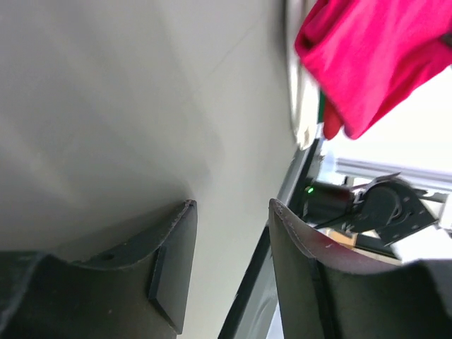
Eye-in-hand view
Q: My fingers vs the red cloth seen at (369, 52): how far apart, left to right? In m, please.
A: right by 0.125 m
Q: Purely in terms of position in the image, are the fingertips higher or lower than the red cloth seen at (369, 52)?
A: lower
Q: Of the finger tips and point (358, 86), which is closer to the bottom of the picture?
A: the finger tips
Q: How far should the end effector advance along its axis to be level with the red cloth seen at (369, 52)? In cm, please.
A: 16.1 cm
